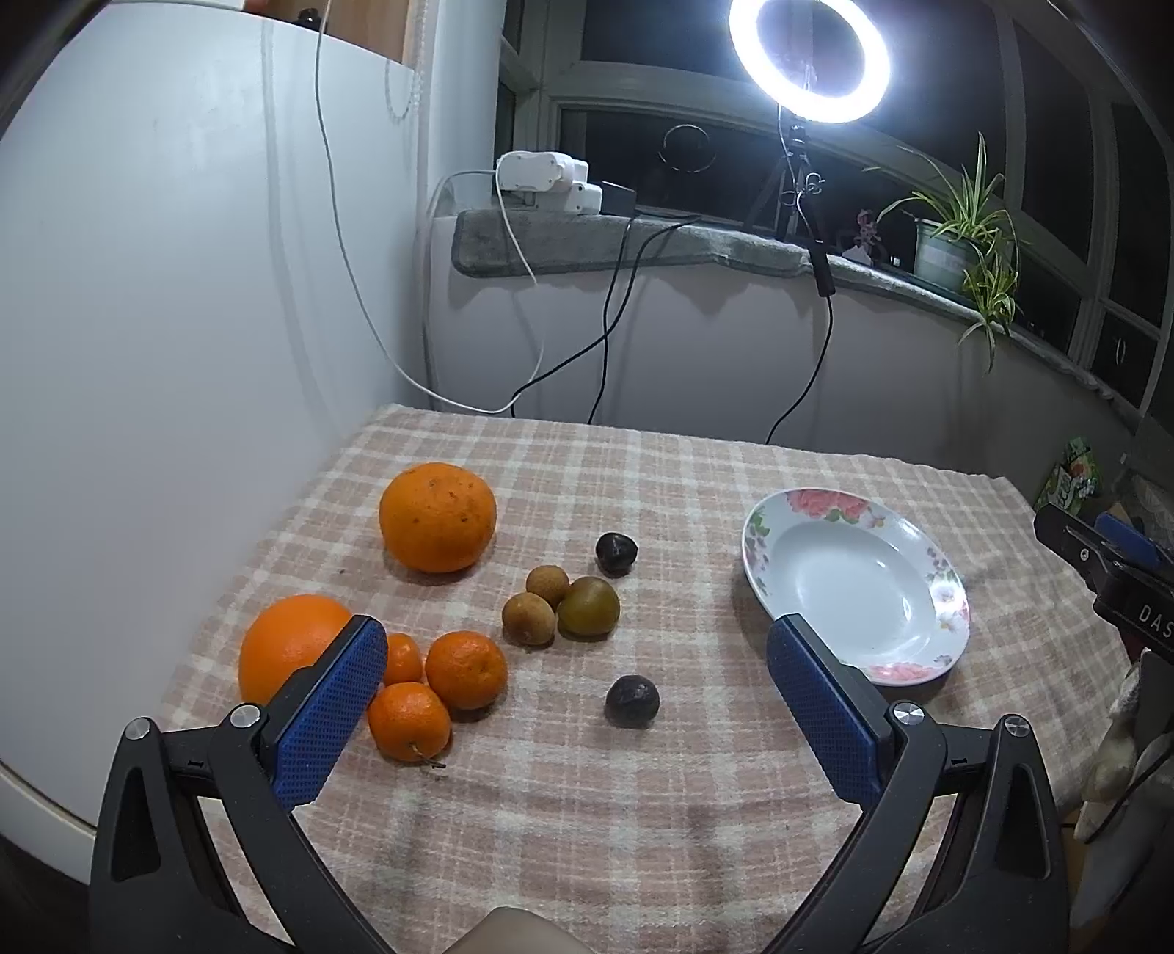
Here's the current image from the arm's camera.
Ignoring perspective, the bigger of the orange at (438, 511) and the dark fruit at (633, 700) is the orange.
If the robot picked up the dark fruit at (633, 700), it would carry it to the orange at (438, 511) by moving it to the left in the frame.
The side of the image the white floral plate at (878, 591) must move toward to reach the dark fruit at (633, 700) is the left.
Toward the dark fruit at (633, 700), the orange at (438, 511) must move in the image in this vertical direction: down.
